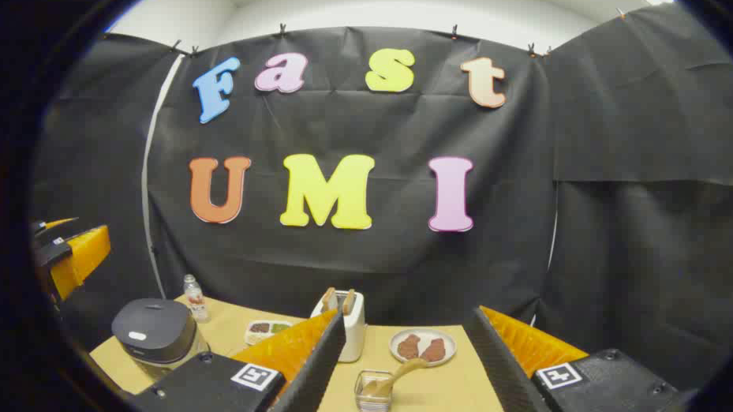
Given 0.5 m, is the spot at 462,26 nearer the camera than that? nope
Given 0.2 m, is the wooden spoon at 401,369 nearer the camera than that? nope
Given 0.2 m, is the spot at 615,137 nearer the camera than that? nope
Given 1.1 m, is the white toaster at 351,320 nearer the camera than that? yep
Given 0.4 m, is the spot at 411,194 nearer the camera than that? nope
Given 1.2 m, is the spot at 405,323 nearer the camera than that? yep
